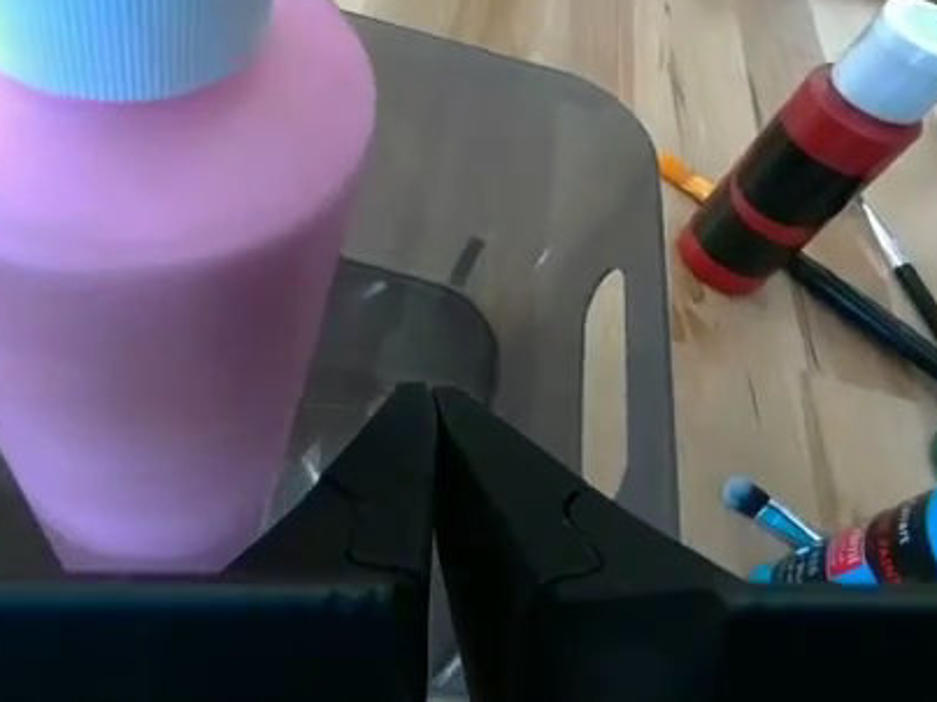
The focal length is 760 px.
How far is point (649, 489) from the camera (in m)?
0.13
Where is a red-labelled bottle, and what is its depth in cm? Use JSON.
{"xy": [847, 124], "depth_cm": 20.8}
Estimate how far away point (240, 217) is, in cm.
6.4
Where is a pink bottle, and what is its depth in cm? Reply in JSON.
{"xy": [103, 96], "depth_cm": 6.0}
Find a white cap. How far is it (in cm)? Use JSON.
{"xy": [912, 54], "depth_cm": 19.2}
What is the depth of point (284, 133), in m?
0.07
